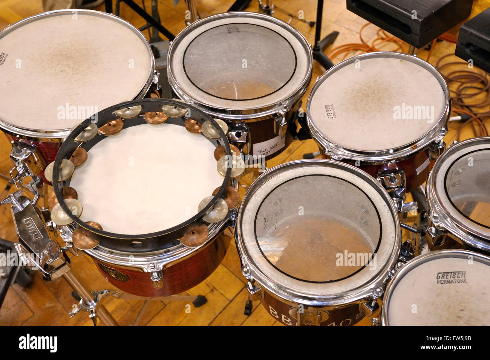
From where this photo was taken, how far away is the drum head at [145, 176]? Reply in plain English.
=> It's roughly 105.0 cm from the lens.
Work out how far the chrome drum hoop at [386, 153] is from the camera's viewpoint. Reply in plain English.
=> The camera is 109.1 cm from the chrome drum hoop at [386, 153].
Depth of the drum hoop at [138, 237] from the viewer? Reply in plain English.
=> It's 95.0 cm away.
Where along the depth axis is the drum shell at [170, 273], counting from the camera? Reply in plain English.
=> Looks like 104.2 cm.
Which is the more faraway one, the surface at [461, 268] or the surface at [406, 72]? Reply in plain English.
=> The surface at [406, 72], it's more distant.
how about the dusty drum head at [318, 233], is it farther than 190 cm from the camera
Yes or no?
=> No.
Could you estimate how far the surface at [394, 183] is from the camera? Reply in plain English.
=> Looks like 109.6 cm.
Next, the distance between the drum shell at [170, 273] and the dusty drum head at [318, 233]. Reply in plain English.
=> ~23.3 cm
